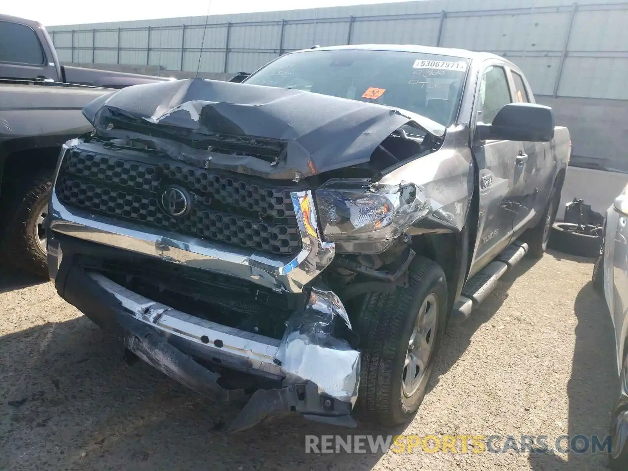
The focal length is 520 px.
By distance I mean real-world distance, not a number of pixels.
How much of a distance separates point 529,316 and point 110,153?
3598mm

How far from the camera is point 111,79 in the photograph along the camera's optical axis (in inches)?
265

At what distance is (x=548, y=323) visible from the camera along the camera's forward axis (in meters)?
4.35

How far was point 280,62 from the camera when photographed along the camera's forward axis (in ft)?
13.4

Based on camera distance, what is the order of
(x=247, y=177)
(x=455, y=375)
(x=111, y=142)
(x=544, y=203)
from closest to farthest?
(x=247, y=177) < (x=111, y=142) < (x=455, y=375) < (x=544, y=203)

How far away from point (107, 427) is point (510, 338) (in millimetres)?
2877

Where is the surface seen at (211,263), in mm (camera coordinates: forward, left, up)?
(2119, 413, -115)

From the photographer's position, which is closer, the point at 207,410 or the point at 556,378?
the point at 207,410

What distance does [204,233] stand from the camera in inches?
85.9

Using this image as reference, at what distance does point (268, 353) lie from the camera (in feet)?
6.61

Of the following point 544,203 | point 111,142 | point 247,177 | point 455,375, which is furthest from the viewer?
point 544,203

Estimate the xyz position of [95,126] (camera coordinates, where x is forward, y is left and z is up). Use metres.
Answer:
(2.49, 1.04, 0.52)

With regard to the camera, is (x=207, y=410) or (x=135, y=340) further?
(x=207, y=410)

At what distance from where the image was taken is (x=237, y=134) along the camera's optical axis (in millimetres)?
2160

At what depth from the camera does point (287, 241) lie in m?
2.04

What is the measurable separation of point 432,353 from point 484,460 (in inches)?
23.8

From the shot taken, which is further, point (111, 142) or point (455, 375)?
point (455, 375)

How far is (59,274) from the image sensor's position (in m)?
2.58

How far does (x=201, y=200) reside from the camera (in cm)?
219

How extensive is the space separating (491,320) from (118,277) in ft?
9.83

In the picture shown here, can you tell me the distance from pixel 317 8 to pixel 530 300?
51.3 ft

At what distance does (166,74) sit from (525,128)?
22750 millimetres

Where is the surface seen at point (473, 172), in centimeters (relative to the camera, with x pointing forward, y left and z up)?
(301, -92, 36)
